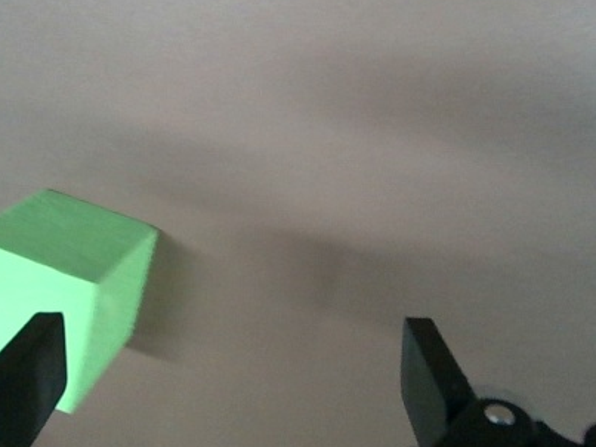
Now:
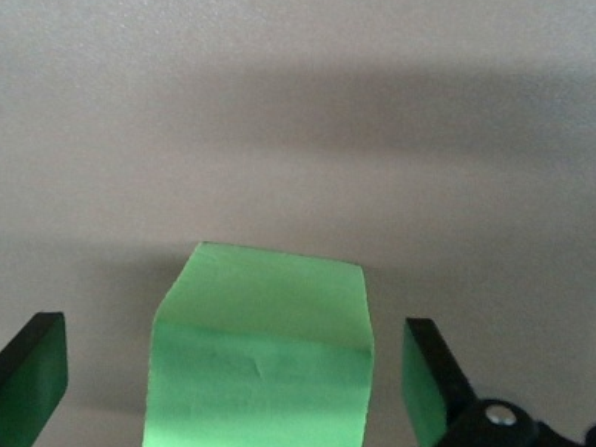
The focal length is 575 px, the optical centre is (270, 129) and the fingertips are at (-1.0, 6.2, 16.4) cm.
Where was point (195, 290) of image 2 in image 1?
[7, 221]
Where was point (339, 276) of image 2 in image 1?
[128, 233]
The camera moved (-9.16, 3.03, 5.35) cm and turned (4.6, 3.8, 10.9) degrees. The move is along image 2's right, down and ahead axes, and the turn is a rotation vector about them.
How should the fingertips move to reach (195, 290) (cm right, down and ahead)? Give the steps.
In image 1: (7, 221)
Lens distortion: small
Without the rotation = (7, 221) rotated by (-4.6, -3.8, -10.9) degrees = (-18, 327)
Parallax in x = -18 - 195 = -213 px
Pixels from centre = -18 - 270 = -288 px
Depth = (focal length * move right - pixels from centre * move ahead) / parallax = (575 * (-9.16) - (-288) * 5.35) / (-213) = (-5267 - (-1540.8)) / (-213) = -3726.2 / (-213) = 17.5 cm
Right of the camera = (x - centre x) * depth / focal length = (195 - 270) * 17.5 / 575 = -2.3 cm
Down from the camera = (y - centre y) * depth / focal length = (290 - 129) * 17.5 / 575 = 4.9 cm
Offset = (right, down, depth) - fingertips = (-2.3, 4.9, 17.5) - (-1.0, 6.2, 16.4) = (-1.3, -1.3, 1.1) cm
Between the fingers? maybe
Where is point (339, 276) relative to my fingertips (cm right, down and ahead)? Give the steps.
In image 1: (128, 233)
Lens distortion: small
Without the rotation = (128, 233) rotated by (-4.6, -3.8, -10.9) degrees = (111, 313)
Parallax in x = 111 - 339 = -228 px
Pixels from centre = 111 - 270 = -159 px
Depth = (focal length * move right - pixels from centre * move ahead) / parallax = (575 * (-9.16) - (-159) * 5.35) / (-228) = (-5267 - (-850.65)) / (-228) = -4416.35 / (-228) = 19.4 cm
Right of the camera = (x - centre x) * depth / focal length = (339 - 270) * 19.4 / 575 = 2.3 cm
Down from the camera = (y - centre y) * depth / focal length = (276 - 129) * 19.4 / 575 = 5.0 cm
Offset = (right, down, depth) - fingertips = (2.3, 5.0, 19.4) - (-1.0, 6.2, 16.4) = (3.3, -1.2, 3.0) cm
Between the fingers? no
